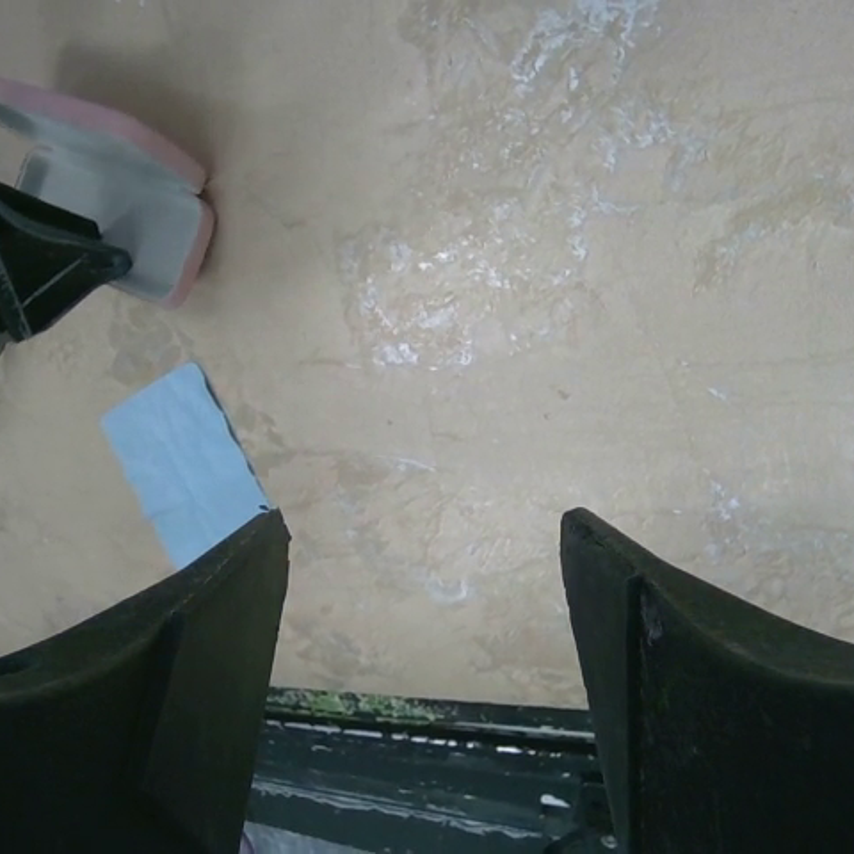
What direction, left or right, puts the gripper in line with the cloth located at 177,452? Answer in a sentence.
The cloth located at 177,452 lies to the gripper's left.
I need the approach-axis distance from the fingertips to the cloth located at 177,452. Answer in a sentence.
Along the gripper's pointing direction, the cloth located at 177,452 lies ahead of the fingertips by 22.9 cm.
